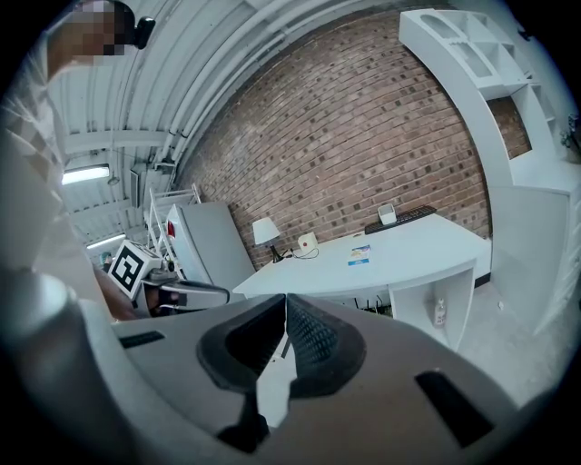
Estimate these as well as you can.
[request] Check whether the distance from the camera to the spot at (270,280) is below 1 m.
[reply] Yes.
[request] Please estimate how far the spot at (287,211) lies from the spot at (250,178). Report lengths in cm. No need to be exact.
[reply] 50
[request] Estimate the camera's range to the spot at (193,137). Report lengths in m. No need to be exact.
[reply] 1.55
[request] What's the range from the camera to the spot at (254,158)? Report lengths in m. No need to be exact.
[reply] 1.18
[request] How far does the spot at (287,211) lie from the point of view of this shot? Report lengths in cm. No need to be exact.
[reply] 116
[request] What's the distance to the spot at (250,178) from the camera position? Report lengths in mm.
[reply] 1260
